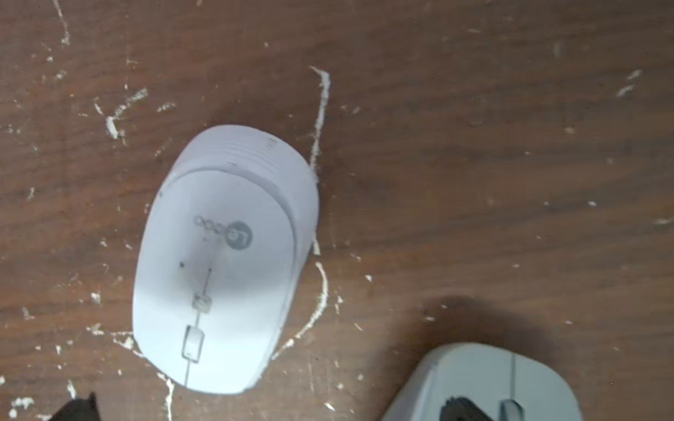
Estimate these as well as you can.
Depth comparison of point column 634, row 299 and point column 280, row 276: the farther is point column 634, row 299.
The camera sees point column 334, row 298 at a depth of 15 cm.
The camera depth at point column 399, row 222 is 15 cm.
In camera coordinates, point column 250, row 253 has a depth of 12 cm.
Out of point column 125, row 269 and point column 156, row 220, the one further from the camera is point column 125, row 269.
Taking depth into account, point column 156, row 220 and point column 634, row 299 are 18 cm apart.
Taking depth into account, point column 399, row 222 and point column 250, row 253 are 6 cm apart.
